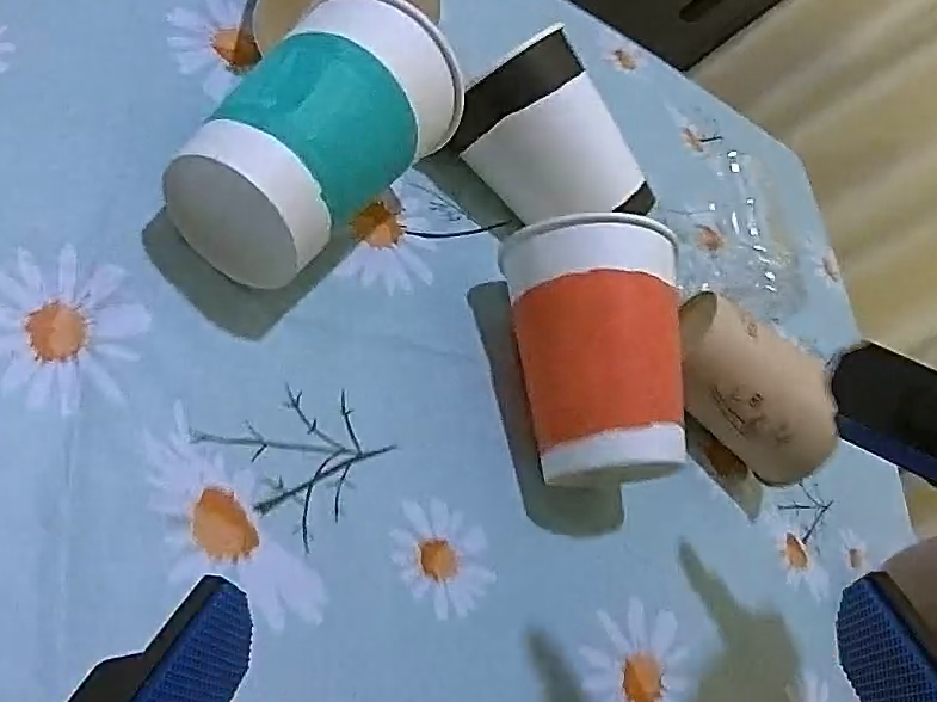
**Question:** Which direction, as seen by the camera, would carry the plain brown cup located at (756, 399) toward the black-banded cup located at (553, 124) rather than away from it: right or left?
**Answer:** left

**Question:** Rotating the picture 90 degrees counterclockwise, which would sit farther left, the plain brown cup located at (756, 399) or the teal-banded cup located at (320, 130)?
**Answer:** the teal-banded cup

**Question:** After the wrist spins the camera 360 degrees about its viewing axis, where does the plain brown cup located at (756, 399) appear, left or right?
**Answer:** right

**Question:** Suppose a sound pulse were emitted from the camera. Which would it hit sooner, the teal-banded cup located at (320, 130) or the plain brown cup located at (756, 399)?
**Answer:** the teal-banded cup

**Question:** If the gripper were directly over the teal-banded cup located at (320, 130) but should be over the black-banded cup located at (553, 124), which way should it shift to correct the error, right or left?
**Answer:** right

